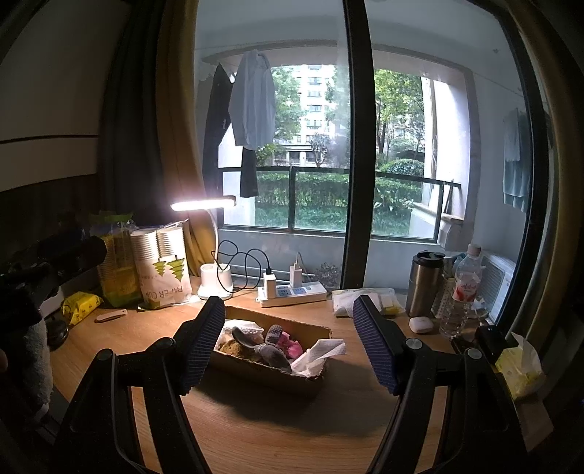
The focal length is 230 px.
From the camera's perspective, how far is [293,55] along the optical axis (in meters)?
0.600

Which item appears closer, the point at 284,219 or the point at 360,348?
the point at 360,348

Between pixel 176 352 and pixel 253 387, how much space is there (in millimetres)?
336

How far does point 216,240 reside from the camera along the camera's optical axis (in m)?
0.627

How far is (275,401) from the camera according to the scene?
29.9 centimetres

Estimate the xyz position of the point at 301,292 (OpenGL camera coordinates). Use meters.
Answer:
(0.026, -0.155, -0.622)

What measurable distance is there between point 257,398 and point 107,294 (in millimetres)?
486

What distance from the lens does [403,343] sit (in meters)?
0.076

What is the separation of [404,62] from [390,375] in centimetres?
94.2

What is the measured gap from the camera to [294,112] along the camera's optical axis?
66.7 centimetres

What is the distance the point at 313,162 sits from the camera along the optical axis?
0.706m

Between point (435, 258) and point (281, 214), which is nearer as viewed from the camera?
point (435, 258)

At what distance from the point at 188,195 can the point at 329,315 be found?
508mm

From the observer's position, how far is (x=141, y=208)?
593 millimetres

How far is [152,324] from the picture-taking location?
0.451m

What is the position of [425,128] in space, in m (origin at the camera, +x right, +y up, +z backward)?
(0.500, 0.405, -0.665)

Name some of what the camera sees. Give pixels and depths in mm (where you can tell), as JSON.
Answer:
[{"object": "wooden desk", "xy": [255, 431]}, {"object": "power strip", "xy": [292, 292], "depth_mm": 620}, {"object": "shallow cardboard box", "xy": [270, 372], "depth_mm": 302}, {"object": "lit lamp", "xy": [213, 267], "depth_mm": 639}, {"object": "folded white cloth", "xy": [351, 301]}, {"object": "steel tumbler", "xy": [424, 284], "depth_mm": 483}]

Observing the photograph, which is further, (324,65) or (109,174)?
(324,65)
